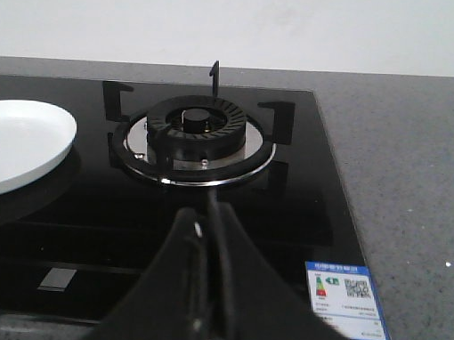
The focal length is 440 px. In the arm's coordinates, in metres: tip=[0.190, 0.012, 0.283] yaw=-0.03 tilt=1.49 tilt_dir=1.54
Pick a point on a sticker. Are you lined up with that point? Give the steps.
Sticker: at (344, 290)
Spot straight below the gripper: below the image
Offset right in the image ≈ 0.095 m
Offset up in the image ≈ 0.136 m
Image right, in the arm's axes = (cos(yaw), sin(yaw)) = (cos(-0.03), sin(-0.03)) = (1.000, -0.030)
Image up, in the arm's axes = (-sin(yaw), cos(yaw)) = (0.030, 1.000)
Move = offset right × image right + offset up × image up = 0.095 × (1.000, -0.030) + 0.136 × (0.030, 1.000) = (0.099, 0.133) m
Target = tip + move = (0.190, 0.012) + (0.099, 0.133) = (0.289, 0.145) m
Length of the move = √(0.099² + 0.133²) = 0.166 m
Lined up (within 0.02 m)? 0.166 ≥ 0.02, so no
